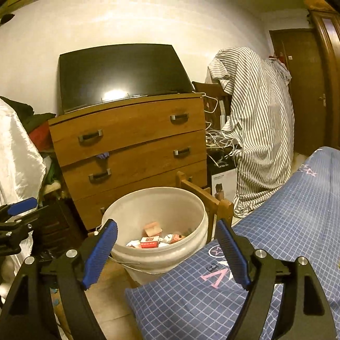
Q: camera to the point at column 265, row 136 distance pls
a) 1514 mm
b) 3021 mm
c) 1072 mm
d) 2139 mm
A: c
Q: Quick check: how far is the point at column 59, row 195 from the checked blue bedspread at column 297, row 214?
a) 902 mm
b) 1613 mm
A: a
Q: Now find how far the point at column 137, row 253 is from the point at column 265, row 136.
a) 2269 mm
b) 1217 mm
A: b
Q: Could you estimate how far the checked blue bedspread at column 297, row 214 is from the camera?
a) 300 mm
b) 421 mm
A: a
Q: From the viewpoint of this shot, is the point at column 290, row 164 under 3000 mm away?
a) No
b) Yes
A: b
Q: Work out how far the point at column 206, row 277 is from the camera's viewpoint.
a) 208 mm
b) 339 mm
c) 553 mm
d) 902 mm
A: a
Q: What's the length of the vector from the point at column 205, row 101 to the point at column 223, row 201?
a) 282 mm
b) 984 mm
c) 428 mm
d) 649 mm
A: b
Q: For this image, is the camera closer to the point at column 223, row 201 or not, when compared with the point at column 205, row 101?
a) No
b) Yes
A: b
